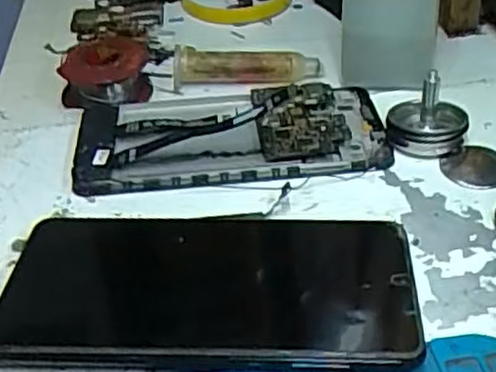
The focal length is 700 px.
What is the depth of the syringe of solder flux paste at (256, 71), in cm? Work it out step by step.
Opposite edges: (172, 68), (321, 68)
Actual size ≈ 9.0 cm
Size in pixels = 321 − 172 = 149 px
Distance = focal length × actual size / size in pixels = 700 × 9.0 / 149 = 42.3 cm
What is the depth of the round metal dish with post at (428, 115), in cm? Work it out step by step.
Opposite edges: (434, 69), (413, 156)
Actual size ≈ 4.6 cm
Size in pixels = √((434 − 413)² + (156 − 69)²) = 89 px
Distance = focal length × actual size / size in pixels = 700 × 4.6 / 89 = 36.2 cm
